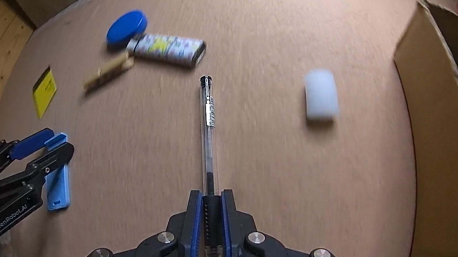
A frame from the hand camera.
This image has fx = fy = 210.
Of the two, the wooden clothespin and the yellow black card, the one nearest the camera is the wooden clothespin.
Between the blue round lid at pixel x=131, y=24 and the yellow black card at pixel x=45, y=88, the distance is 17.2 cm.
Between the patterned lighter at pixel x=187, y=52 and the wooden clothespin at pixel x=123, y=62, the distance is 6.7 cm.
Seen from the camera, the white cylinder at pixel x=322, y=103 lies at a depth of 11.6 cm.
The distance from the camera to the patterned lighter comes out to 15.6 cm.
